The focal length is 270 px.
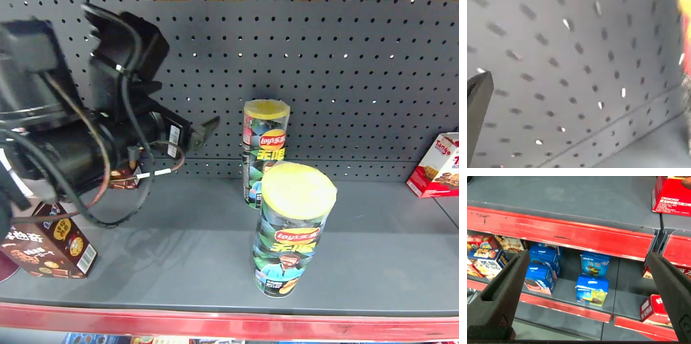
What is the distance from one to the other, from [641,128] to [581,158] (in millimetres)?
81

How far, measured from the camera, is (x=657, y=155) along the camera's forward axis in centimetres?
31.3

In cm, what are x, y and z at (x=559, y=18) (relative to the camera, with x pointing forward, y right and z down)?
(21.2, -1.5, -5.1)

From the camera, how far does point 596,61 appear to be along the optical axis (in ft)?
0.807

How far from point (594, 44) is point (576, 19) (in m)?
0.030

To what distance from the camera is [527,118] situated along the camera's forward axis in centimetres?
24.6

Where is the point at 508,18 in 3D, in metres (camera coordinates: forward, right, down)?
(0.196, -0.051, -0.047)

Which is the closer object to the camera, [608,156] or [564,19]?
[564,19]

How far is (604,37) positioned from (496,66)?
94mm

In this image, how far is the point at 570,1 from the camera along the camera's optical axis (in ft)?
0.684

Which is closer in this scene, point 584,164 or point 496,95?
point 496,95

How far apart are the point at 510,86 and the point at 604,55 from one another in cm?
8.9

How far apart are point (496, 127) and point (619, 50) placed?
0.132 meters

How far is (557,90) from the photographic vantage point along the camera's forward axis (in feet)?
0.802

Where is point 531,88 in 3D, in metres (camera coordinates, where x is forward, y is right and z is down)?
(0.233, -0.041, 0.004)

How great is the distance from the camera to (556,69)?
9.18 inches

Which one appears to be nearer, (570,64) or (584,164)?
(570,64)

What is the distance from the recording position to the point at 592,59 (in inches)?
9.58

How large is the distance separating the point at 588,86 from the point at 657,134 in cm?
13.1

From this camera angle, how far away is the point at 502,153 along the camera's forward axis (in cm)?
25.6

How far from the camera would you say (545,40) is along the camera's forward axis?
0.216 metres
